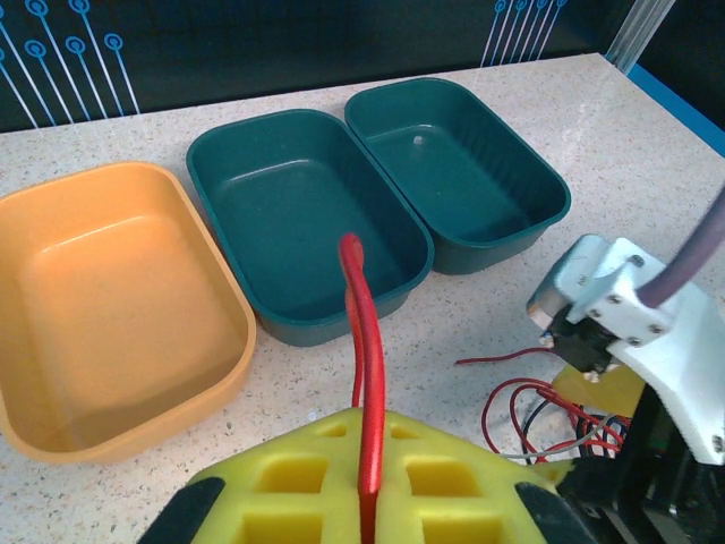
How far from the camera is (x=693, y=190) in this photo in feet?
1.832

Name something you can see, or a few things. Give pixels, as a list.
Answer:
- red cable (363, 329)

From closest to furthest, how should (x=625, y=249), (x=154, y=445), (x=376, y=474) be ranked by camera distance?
(x=376, y=474) < (x=625, y=249) < (x=154, y=445)

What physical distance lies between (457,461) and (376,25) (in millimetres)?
609

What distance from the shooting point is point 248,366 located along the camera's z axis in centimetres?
31.0

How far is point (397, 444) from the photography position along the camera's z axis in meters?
0.073

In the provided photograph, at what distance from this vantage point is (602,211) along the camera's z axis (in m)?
0.519

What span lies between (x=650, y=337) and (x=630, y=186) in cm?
50.5

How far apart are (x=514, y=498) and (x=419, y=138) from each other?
0.534 m

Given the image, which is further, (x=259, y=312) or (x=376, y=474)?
(x=259, y=312)

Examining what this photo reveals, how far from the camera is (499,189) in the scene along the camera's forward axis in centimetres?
51.0

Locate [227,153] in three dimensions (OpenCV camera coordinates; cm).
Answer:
(-13.9, -12.1, 45.2)

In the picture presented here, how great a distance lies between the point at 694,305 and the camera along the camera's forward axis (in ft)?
0.520

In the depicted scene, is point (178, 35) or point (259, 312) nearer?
point (259, 312)

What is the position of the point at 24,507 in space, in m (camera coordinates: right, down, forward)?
(-0.227, 0.158, 0.294)

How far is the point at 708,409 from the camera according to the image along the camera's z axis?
14.6 cm

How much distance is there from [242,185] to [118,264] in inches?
5.82

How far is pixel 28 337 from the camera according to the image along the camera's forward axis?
13.51 inches
